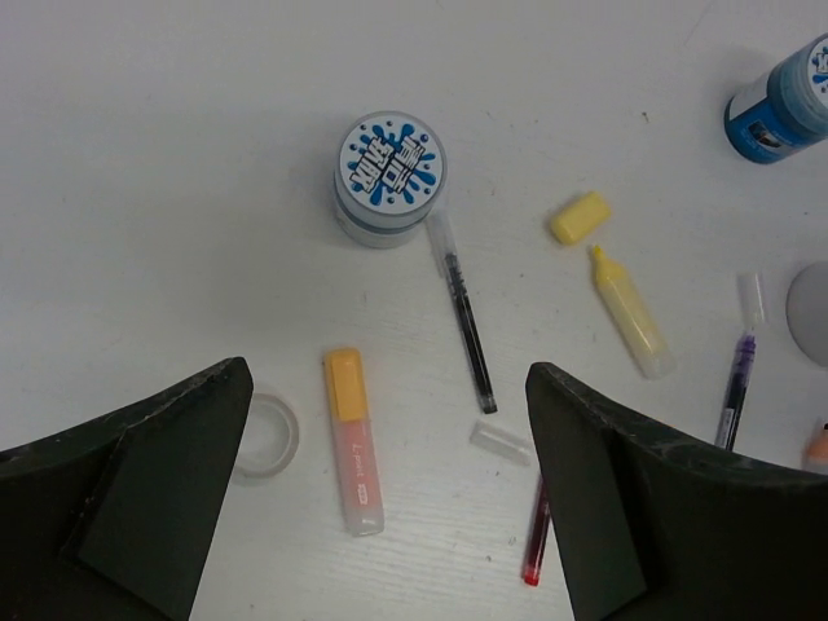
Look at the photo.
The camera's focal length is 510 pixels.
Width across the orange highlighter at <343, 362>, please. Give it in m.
approximately 0.024m
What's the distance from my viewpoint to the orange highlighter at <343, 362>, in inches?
approximately 12.7in
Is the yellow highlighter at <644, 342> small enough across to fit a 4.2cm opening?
yes
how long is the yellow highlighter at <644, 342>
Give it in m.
approximately 0.103m
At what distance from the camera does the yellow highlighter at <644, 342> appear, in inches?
approximately 14.0in
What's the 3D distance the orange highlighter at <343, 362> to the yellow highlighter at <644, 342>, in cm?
approximately 21.1cm
